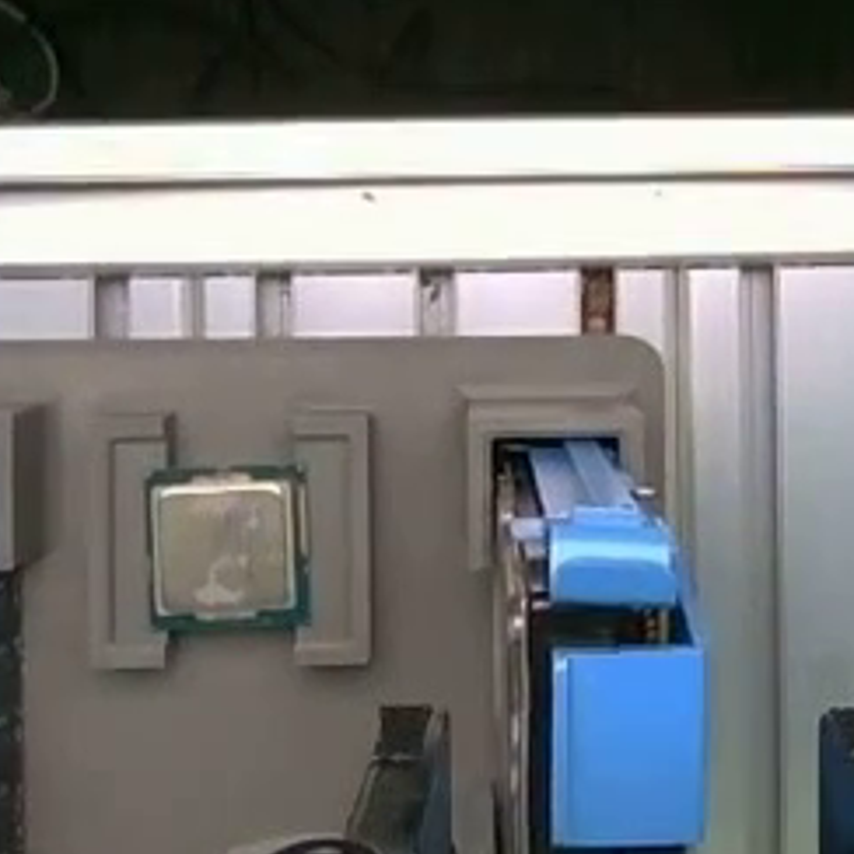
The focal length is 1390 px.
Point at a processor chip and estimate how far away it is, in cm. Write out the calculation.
Location: (225, 526)
Opposite edges: (227, 470), (227, 624)
Apparent size = 624 - 470 = 154 px
Physical size ≈ 3.6 cm
Depth = focal length × physical size / apparent size = 1390 × 3.6 / 154 = 32.5 cm
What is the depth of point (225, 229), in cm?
34.1
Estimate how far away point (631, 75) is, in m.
1.180
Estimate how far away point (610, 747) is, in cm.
18.4
